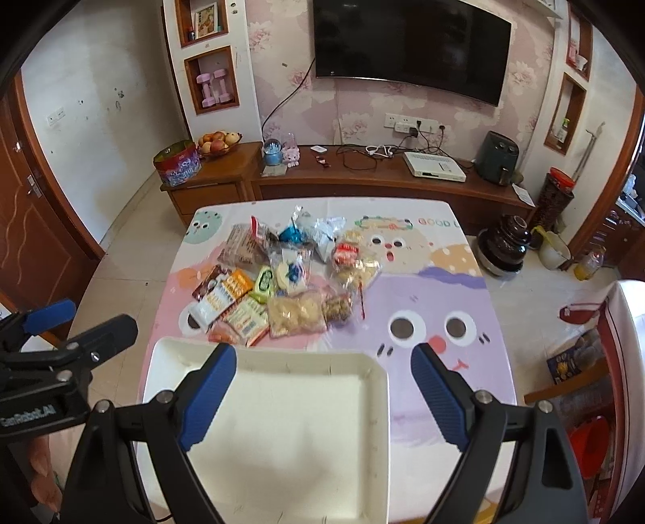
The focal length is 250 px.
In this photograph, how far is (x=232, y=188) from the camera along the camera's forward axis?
1087 millimetres

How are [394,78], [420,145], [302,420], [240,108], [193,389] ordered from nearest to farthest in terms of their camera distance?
[193,389]
[302,420]
[394,78]
[240,108]
[420,145]

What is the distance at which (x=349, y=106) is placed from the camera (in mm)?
1169

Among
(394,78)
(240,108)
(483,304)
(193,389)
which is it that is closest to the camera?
(193,389)

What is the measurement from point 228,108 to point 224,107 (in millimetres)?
25

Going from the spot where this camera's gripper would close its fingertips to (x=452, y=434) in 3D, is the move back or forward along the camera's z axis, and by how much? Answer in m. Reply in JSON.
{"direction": "back", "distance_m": 0.063}

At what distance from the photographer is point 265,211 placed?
0.562m

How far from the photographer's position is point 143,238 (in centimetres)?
151.6

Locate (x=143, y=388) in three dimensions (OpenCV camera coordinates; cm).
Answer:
(-32.2, 19.9, 32.0)

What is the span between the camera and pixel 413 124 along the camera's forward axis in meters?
1.210

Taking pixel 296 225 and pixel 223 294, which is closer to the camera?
pixel 223 294

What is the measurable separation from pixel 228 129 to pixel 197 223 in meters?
0.998

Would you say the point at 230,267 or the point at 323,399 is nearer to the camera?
the point at 323,399

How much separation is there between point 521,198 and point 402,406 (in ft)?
5.064

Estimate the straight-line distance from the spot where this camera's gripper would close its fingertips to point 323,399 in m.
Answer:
0.236

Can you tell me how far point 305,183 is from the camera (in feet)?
3.924

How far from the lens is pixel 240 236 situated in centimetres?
45.4

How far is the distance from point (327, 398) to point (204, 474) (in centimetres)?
23.1

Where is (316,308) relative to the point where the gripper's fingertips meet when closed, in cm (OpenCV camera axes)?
(-1.2, 1.1, 24.5)

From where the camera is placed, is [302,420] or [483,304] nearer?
[302,420]

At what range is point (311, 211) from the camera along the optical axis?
0.553m

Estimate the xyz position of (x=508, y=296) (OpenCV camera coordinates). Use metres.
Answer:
(1.093, 0.111, 1.155)

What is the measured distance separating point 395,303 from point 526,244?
1229 mm

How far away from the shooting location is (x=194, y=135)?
1187 mm

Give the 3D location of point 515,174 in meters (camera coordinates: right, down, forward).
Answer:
(1.293, -0.696, 1.176)

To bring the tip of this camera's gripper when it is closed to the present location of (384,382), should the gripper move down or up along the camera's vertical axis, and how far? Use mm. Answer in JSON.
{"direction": "down", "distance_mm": 85}

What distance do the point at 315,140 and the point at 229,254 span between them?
4.092 ft
